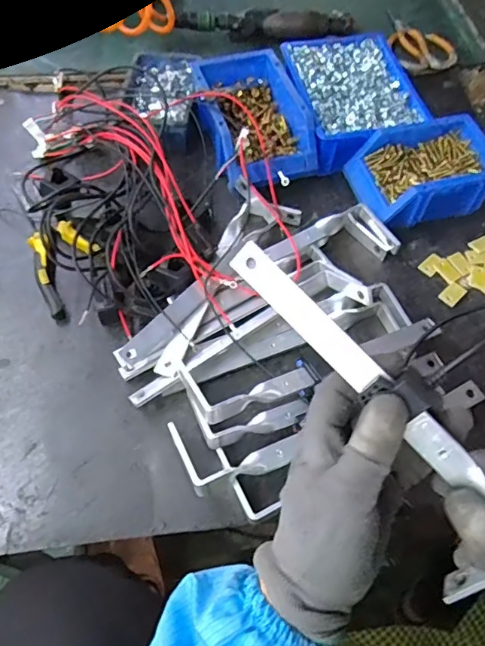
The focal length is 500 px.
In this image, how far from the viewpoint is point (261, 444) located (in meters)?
0.45

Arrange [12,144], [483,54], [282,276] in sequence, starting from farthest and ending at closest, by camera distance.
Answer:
1. [483,54]
2. [12,144]
3. [282,276]

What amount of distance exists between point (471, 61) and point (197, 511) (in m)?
0.76

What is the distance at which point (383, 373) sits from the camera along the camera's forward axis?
0.966ft

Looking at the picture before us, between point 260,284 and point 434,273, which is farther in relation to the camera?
point 434,273

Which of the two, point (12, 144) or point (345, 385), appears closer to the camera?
point (345, 385)

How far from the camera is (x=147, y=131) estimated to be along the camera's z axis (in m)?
0.56

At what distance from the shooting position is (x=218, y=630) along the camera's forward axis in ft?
0.88

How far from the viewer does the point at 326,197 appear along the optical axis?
24.86 inches

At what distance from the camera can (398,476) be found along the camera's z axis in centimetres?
32.7

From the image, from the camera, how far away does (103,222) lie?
1.835ft

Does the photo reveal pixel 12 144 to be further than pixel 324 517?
Yes

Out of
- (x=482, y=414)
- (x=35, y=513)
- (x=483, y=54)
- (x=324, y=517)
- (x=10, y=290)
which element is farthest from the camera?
(x=483, y=54)

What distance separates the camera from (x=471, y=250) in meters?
0.58

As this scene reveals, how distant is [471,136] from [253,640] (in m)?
0.57

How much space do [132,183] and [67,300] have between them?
0.482 feet

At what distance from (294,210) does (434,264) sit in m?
0.17

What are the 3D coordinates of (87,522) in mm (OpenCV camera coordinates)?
(-130, 167, 420)

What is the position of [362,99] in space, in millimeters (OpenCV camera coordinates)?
(156, -289, 647)

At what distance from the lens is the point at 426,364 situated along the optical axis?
19.60 inches

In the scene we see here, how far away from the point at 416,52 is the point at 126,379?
26.42 inches

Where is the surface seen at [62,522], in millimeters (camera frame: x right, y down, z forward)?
(-151, 168, 421)

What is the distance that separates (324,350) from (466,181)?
1.196 ft
